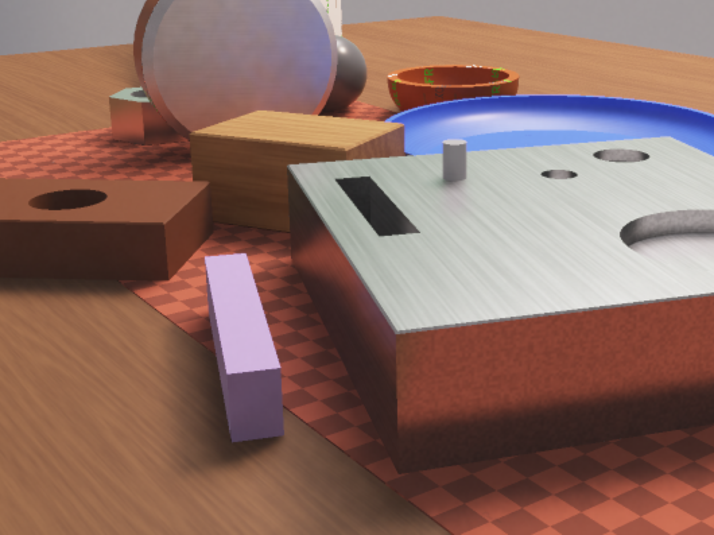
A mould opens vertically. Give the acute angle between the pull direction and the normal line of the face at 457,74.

~84 deg

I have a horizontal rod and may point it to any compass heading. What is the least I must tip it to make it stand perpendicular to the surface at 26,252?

~0 deg

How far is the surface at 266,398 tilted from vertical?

~0 deg

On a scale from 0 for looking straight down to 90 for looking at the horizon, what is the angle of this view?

~71 deg

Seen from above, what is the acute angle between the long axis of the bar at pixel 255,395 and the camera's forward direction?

~10 deg

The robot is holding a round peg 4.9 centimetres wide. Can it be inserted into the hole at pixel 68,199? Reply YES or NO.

NO

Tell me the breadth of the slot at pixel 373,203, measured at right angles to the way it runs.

~1.1 centimetres

